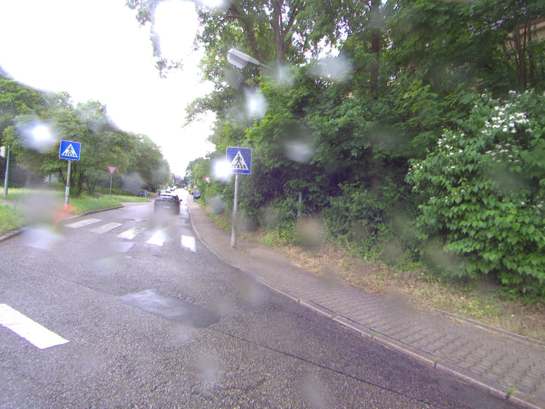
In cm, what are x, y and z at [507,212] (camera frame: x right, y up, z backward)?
(375, -13, -535)

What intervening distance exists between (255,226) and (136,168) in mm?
57714

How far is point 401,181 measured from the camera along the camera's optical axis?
9.68 metres

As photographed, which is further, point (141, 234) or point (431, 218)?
point (141, 234)

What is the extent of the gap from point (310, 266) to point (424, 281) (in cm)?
271

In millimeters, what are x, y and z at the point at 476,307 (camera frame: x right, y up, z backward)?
(3424, -1660, -5574)

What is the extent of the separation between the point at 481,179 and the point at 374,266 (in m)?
3.16

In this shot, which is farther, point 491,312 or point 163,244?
point 163,244

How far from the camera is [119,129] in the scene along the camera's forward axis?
20.2m

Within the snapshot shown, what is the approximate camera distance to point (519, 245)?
212 inches

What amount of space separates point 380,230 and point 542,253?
389 centimetres

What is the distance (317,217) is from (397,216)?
9.85 ft

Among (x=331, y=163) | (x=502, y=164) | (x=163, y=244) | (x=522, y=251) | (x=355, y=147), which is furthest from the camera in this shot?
(x=163, y=244)

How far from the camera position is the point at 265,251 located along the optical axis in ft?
34.9

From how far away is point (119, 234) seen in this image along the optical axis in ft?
37.2

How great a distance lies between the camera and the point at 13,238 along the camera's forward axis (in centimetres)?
827

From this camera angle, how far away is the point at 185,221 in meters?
20.6

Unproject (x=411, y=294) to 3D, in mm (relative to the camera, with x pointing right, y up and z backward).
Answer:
(2657, -1658, -6382)

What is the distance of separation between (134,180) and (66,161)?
61450 millimetres

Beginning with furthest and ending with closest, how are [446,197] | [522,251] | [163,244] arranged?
[163,244] → [446,197] → [522,251]

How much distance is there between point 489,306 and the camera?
5.60 meters

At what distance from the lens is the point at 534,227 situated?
5.15m

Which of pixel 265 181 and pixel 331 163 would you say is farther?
pixel 265 181
